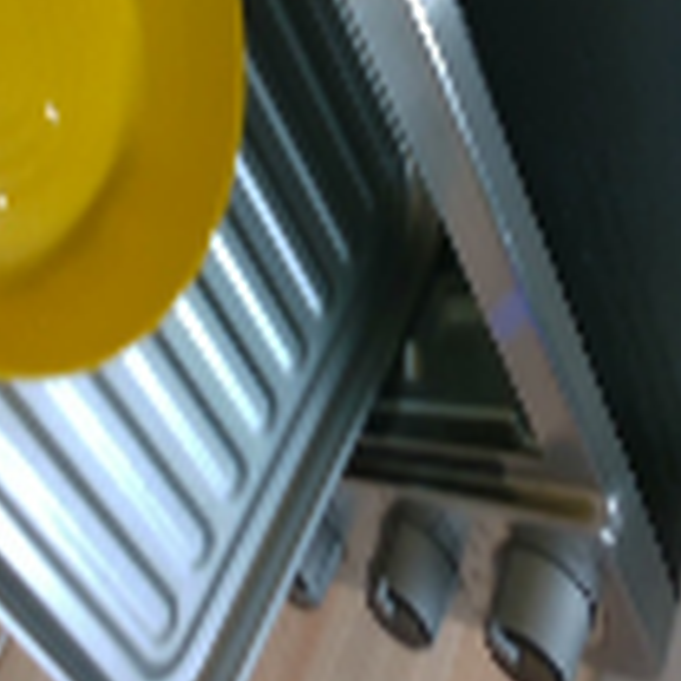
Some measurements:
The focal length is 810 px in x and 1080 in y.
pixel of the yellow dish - (68,140)
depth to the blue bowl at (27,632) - not in this picture
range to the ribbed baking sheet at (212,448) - 28.2 cm
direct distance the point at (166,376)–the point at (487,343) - 12.0 cm
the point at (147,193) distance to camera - 24.7 cm
